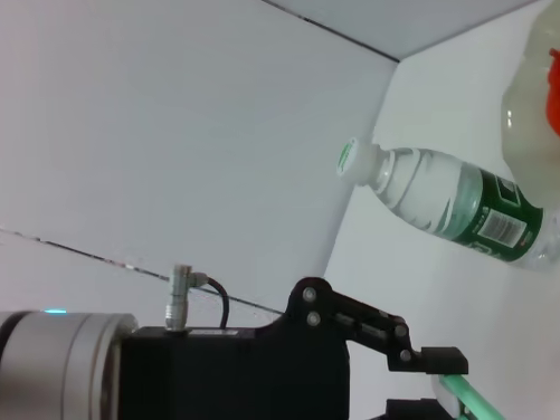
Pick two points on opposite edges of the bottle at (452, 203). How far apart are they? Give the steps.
Real size: about 5.7 cm
Opposite edges: (439, 235), (469, 163)
Size in the image = sqrt((469 - 439)^2 + (235 - 163)^2) = 78 px
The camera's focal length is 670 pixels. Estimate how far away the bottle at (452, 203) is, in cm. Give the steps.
Depth = focal length * real size / size in the image = 670 * 5.7 / 78 = 49.0 cm
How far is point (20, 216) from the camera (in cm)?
84.4
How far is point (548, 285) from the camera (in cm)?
50.7
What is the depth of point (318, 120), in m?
0.97
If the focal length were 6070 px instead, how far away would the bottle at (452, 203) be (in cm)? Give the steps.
Depth = focal length * real size / size in the image = 6070 * 5.7 / 78 = 443.6 cm
